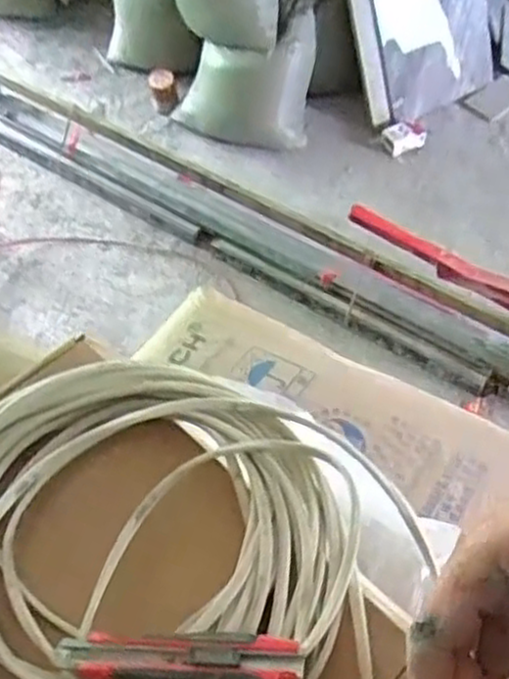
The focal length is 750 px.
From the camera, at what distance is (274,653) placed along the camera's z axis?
399 millimetres

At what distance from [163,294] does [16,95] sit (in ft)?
2.285

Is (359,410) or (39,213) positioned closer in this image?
(359,410)

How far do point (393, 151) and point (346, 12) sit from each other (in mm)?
359

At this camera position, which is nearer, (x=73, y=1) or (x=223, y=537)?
(x=223, y=537)

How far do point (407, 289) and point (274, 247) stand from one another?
33.1cm

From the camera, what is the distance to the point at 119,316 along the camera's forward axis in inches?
72.23

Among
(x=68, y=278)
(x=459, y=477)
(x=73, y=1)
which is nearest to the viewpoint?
(x=459, y=477)

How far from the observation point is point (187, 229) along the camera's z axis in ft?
6.142

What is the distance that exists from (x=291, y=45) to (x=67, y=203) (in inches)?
26.24

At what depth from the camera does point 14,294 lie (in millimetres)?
1874

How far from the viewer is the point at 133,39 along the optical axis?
206.2 cm

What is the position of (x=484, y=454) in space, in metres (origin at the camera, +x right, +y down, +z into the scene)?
(0.317, 0.159, 1.009)

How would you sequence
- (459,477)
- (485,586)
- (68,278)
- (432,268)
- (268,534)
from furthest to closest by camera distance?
(68,278) → (432,268) → (459,477) → (268,534) → (485,586)

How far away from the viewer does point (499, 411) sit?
1.591 meters

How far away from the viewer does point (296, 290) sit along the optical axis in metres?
1.812

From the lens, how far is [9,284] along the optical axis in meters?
1.887

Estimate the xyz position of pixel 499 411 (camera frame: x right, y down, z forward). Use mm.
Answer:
(531, 157, 1591)

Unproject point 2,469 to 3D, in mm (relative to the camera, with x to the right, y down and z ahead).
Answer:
(-169, 89, 512)

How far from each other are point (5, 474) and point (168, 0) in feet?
5.522

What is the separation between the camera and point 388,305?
1743 millimetres

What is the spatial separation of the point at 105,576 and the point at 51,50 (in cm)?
217.8

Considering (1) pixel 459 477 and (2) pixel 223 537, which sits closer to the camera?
(2) pixel 223 537
